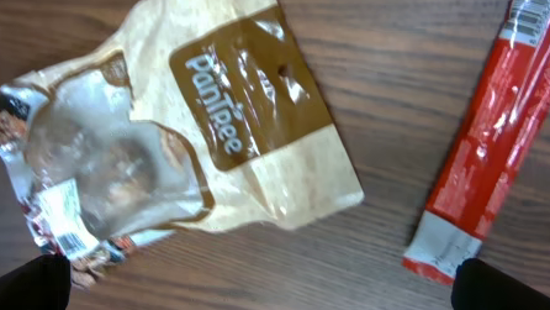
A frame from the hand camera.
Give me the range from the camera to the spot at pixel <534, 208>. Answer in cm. Roughly 18.3 cm.
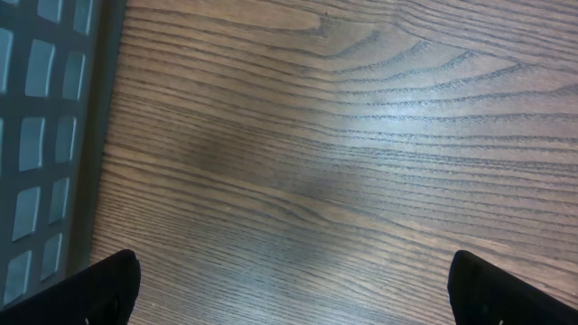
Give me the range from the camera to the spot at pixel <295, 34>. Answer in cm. Roughly 19.8 cm.
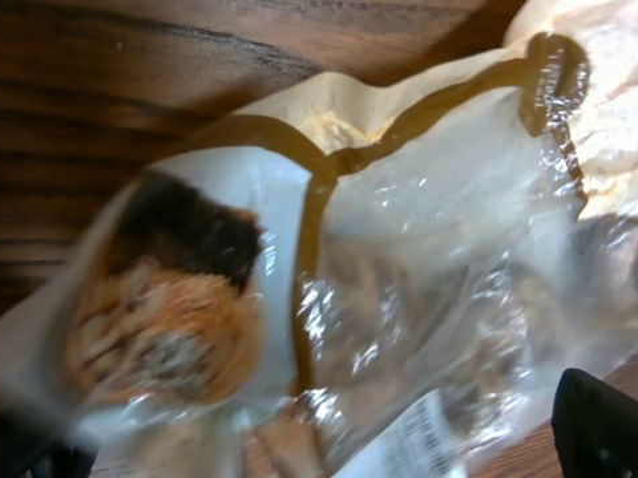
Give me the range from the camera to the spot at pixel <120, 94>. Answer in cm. Roughly 7.6 cm.
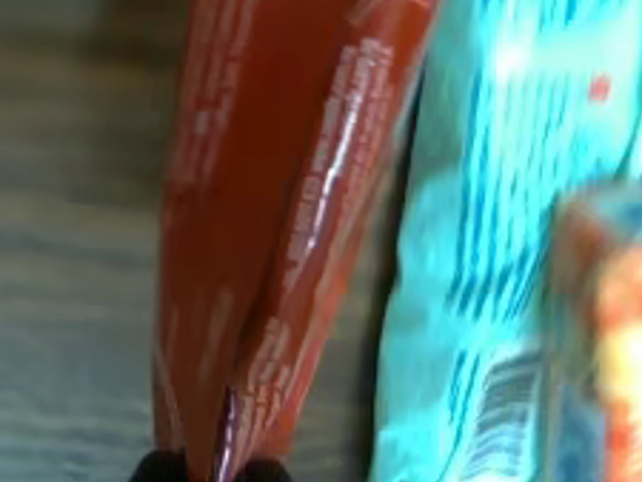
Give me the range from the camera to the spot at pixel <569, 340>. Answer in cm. Roughly 14.6 cm.
